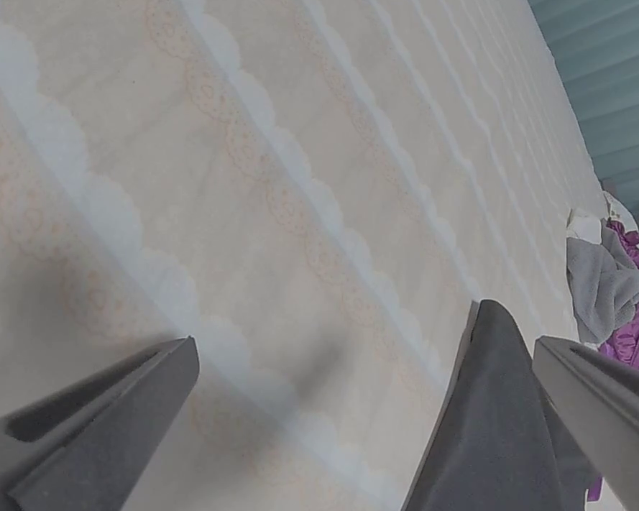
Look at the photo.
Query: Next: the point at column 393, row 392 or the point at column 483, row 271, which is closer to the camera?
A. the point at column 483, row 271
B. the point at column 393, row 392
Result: B
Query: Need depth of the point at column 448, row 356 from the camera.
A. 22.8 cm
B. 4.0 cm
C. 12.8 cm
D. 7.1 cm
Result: A
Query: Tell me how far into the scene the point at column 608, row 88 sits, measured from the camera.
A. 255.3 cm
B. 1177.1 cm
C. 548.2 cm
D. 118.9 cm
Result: D
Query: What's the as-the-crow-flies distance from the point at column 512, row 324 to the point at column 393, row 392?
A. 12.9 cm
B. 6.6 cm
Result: A
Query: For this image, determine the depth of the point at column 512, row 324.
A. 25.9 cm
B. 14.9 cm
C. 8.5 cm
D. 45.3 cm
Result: A
